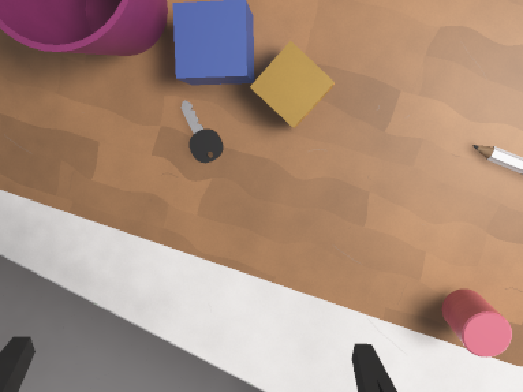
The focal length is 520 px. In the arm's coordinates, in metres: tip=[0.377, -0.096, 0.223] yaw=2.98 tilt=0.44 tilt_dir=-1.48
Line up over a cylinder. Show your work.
Cylinder: pixel (477, 323)
Where the gripper would land: (272, 201)
Offset right in the picture ≈ 0.116 m
Offset up in the picture ≈ -0.056 m
Picture right, in the arm's axes = (cos(yaw), sin(yaw)) = (cos(2.98), sin(2.98)) = (-0.987, 0.161)
Picture up, in the arm's axes = (-sin(yaw), cos(yaw)) = (-0.161, -0.987)
Move = offset right · picture right + offset up · picture up = 0.116 · (-0.987, 0.161) + (-0.056) · (-0.161, -0.987) = (-0.105, 0.074) m
Target = tip + move = (0.377, -0.096) + (-0.105, 0.074) = (0.272, -0.022) m
Distance to move = √((-0.105)² + 0.074²) = 0.128 m
Already lined up (within 0.02 m)? 0.128 ≥ 0.02, so no
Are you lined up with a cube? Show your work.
Cube: pixel (213, 43)
Where the gripper would land: (272, 201)
Offset right in the picture ≈ -0.033 m
Offset up in the picture ≈ 0.089 m
Picture right, in the arm's axes = (cos(yaw), sin(yaw)) = (cos(2.98), sin(2.98)) = (-0.987, 0.161)
Picture up, in the arm's axes = (-sin(yaw), cos(yaw)) = (-0.161, -0.987)
Move = offset right · picture right + offset up · picture up = -0.033 · (-0.987, 0.161) + 0.089 · (-0.161, -0.987) = (0.018, -0.093) m
Target = tip + move = (0.377, -0.096) + (0.018, -0.093) = (0.395, -0.189) m
Distance to move = √(0.018² + (-0.093)²) = 0.095 m
Lined up (within 0.02 m)? 0.095 ≥ 0.02, so no
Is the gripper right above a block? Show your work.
Block: pixel (292, 85)
Where the gripper would land: (272, 201)
Offset right in the picture ≈ 0.010 m
Offset up in the picture ≈ 0.069 m
Picture right, in the arm's axes = (cos(yaw), sin(yaw)) = (cos(2.98), sin(2.98)) = (-0.987, 0.161)
Picture up, in the arm's axes = (-sin(yaw), cos(yaw)) = (-0.161, -0.987)
Move = offset right · picture right + offset up · picture up = 0.010 · (-0.987, 0.161) + 0.069 · (-0.161, -0.987) = (-0.021, -0.066) m
Target = tip + move = (0.377, -0.096) + (-0.021, -0.066) = (0.356, -0.162) m
Distance to move = √((-0.021)² + (-0.066)²) = 0.069 m
Lined up (within 0.02 m)? 0.069 ≥ 0.02, so no
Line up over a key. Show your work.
Key: pixel (201, 137)
Where the gripper would land: (272, 201)
Offset right in the picture ≈ -0.046 m
Offset up in the picture ≈ 0.038 m
Picture right, in the arm's axes = (cos(yaw), sin(yaw)) = (cos(2.98), sin(2.98)) = (-0.987, 0.161)
Picture up, in the arm's axes = (-sin(yaw), cos(yaw)) = (-0.161, -0.987)
Move = offset right · picture right + offset up · picture up = -0.046 · (-0.987, 0.161) + 0.038 · (-0.161, -0.987) = (0.039, -0.045) m
Target = tip + move = (0.377, -0.096) + (0.039, -0.045) = (0.416, -0.141) m
Distance to move = √(0.039² + (-0.045)²) = 0.060 m
Already lined up (within 0.02 m)? 0.060 ≥ 0.02, so no
